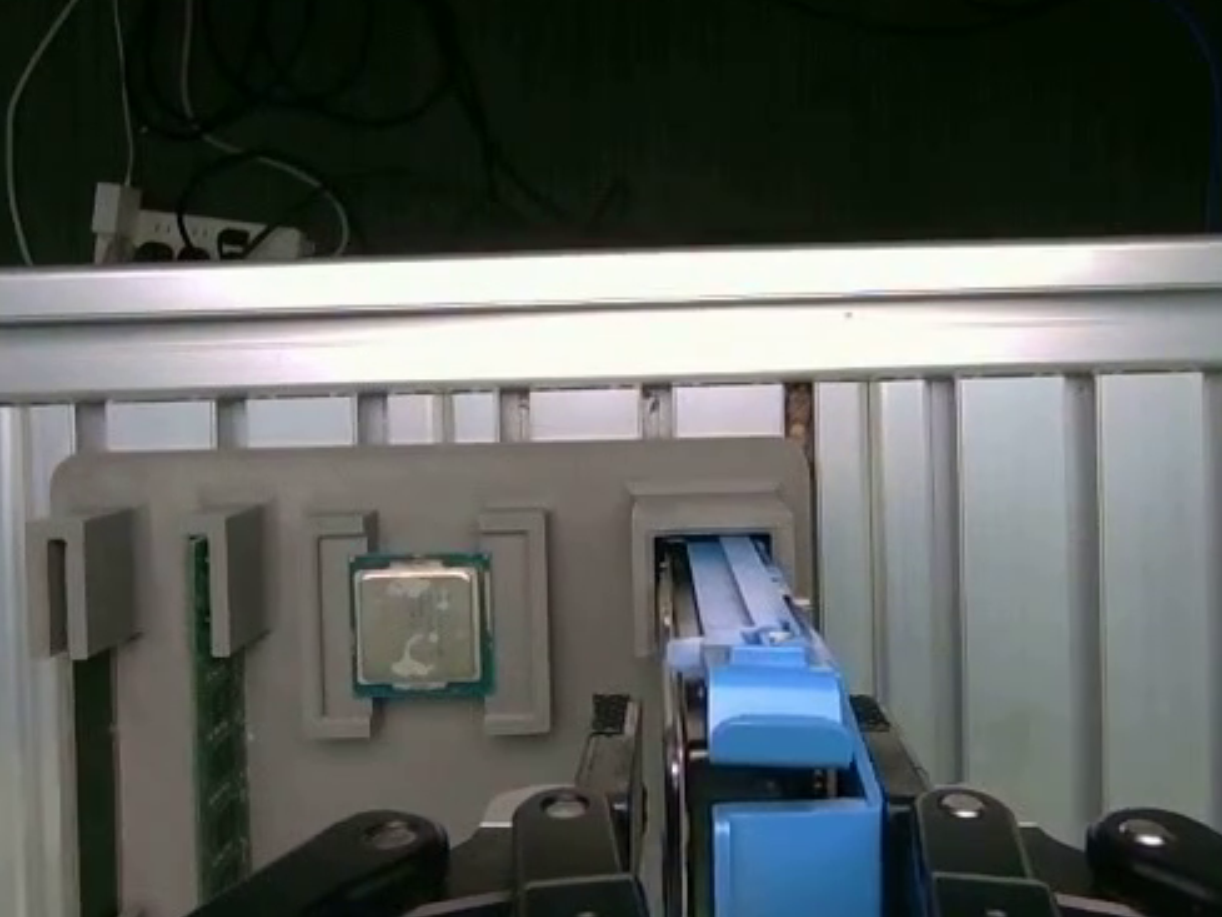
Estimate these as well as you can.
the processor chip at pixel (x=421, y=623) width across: 3 cm
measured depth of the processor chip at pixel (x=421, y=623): 26 cm
